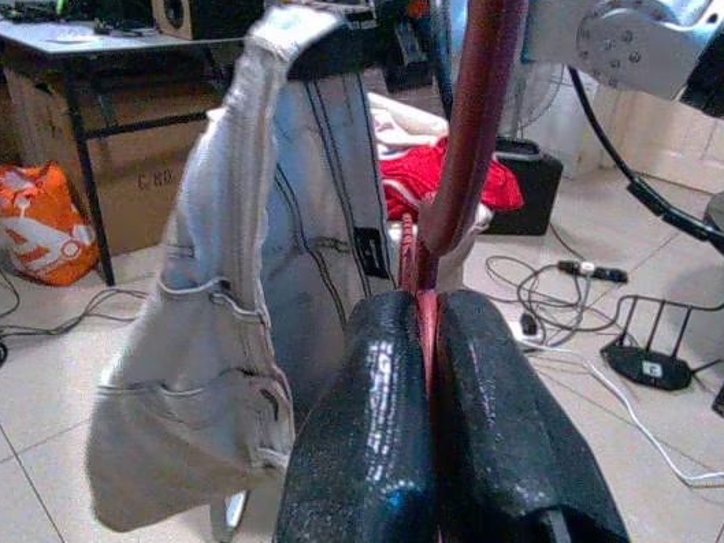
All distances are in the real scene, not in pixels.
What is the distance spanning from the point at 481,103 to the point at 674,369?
65.99 inches

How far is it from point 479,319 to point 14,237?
1.693 meters

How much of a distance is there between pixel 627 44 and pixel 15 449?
1263 millimetres

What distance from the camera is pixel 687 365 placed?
4.984 feet

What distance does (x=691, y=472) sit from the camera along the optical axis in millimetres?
1218

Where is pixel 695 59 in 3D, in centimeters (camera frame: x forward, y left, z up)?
(28.1, -17.1, 10.9)

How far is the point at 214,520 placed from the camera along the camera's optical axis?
95.3 cm

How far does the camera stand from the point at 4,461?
1.089 meters

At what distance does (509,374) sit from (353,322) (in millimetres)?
26

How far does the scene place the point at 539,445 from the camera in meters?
0.060

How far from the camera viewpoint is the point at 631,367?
1490mm

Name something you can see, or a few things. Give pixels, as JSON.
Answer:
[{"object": "red hanger", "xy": [487, 90]}]

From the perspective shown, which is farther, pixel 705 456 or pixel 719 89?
pixel 705 456

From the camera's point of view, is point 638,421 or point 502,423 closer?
point 502,423

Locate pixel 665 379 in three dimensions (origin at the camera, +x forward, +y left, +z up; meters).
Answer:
(1.459, -0.807, -0.287)

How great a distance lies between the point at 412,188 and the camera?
78.3cm

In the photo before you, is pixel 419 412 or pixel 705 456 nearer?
pixel 419 412

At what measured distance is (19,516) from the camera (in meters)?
1.010
